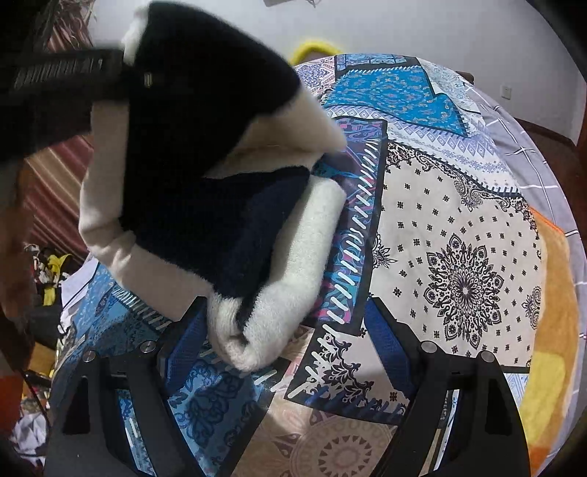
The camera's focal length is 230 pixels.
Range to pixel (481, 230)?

0.172 m.

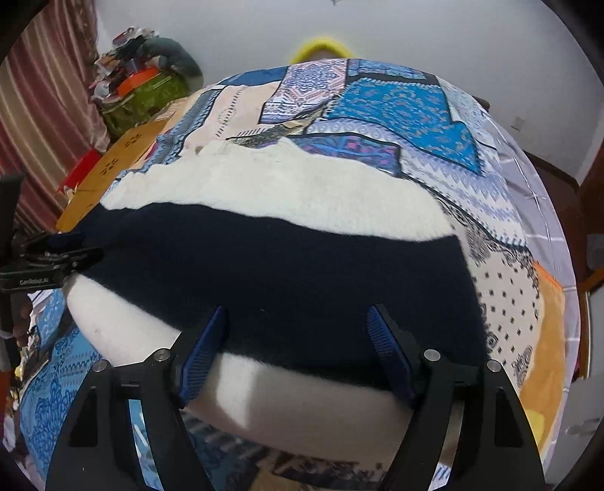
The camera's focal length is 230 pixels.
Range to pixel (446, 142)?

0.291 m.

